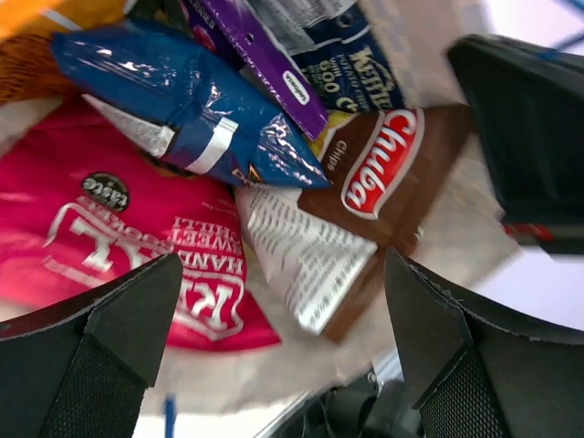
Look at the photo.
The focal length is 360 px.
Which of the spot at (89, 25) and the spot at (210, 282) is the camera farther from?
Answer:
spot at (210, 282)
quick q: the pink-red packet at (100, 228) under 12 cm from the cam? (yes/no)
Answer:
no
Can you estimate how far the blue packet at (183, 119) is from the spot at (429, 147) (centimetres)?
Answer:
12.9
Quick one: depth of the red-brown chips bag at (365, 195) (centimetres)?
Answer:
20.6
Depth to the blue packet at (183, 119), please. Use centimetres.
Answer:
18.7
Find the real distance, not the image one, between the pink-red packet at (100, 228) and the red-brown chips bag at (365, 195). Use centimetres.
Answer:
15.7
Estimate the distance between the camera and the spot at (429, 147). Use centimetres.
Answer:
18.5
